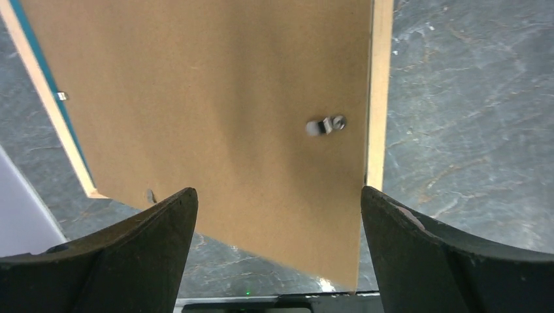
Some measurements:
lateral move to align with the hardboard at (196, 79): 0.053 metres left
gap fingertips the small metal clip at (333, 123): 0.048 metres
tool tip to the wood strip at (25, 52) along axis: 0.167 metres
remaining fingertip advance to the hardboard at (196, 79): 0.078 metres
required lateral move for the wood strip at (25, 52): left
